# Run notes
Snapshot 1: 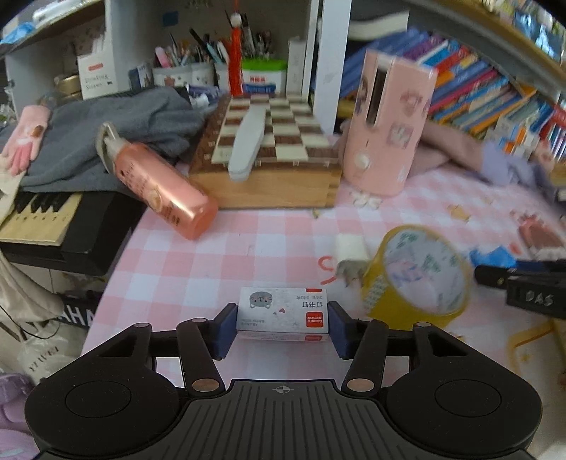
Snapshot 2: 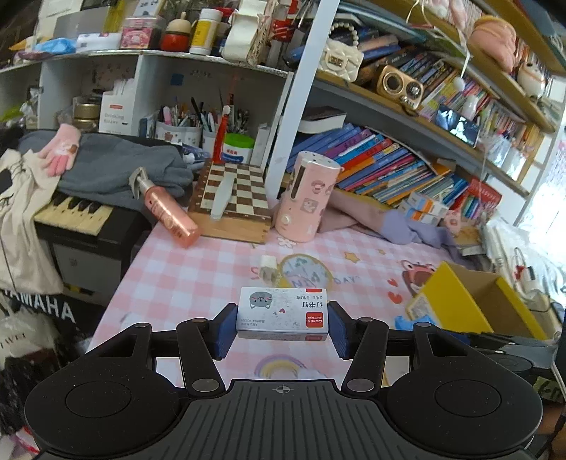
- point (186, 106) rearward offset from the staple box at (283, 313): 518mm
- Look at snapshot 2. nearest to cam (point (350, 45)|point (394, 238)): point (350, 45)
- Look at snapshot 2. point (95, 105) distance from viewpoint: 580mm
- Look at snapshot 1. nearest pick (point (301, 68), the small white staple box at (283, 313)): the small white staple box at (283, 313)
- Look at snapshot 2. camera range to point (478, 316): 275mm
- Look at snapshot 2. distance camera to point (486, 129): 553mm
